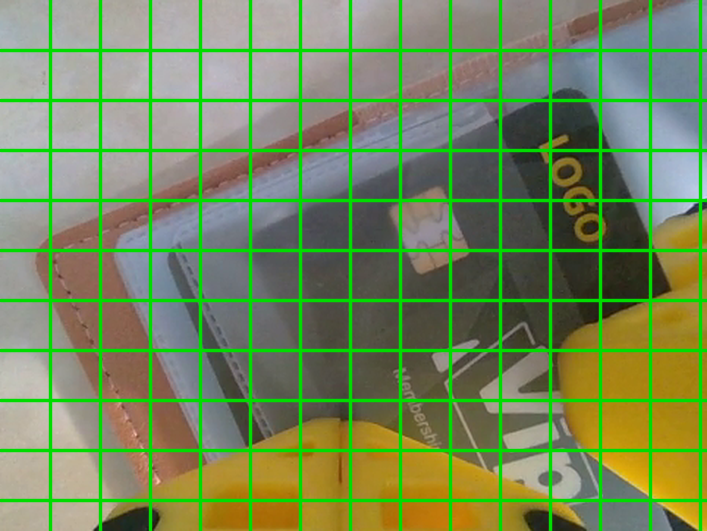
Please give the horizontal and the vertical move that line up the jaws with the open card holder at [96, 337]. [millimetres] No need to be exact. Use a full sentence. To line the gripper up with the open card holder at [96, 337], it should move 41 millimetres to the left and 16 millimetres up.
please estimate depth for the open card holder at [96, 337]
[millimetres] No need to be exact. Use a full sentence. The estimated depth of the open card holder at [96, 337] from the camera is 95 millimetres.
